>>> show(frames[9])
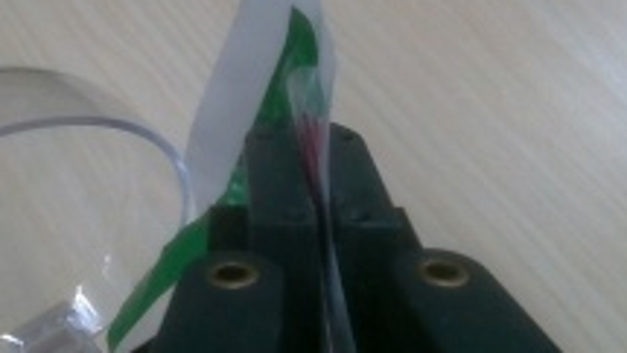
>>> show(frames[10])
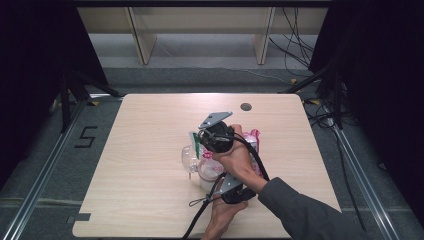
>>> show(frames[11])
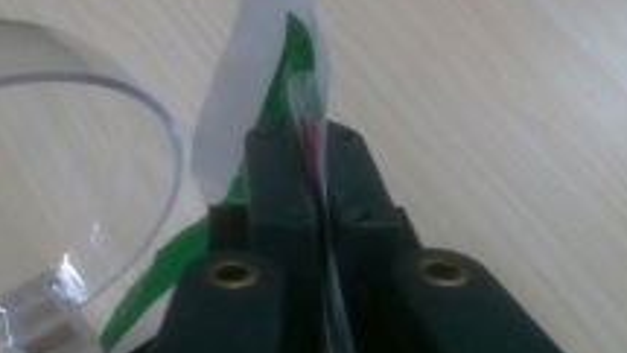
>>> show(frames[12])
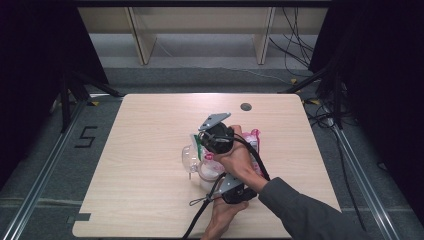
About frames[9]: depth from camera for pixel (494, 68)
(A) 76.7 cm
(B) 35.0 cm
(B) 35.0 cm

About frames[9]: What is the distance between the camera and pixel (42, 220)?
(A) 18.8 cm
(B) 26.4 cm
(B) 26.4 cm

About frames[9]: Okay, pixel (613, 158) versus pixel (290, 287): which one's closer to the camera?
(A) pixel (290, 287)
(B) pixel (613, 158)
(A) pixel (290, 287)

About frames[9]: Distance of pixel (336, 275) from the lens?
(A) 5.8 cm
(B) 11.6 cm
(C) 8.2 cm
(C) 8.2 cm

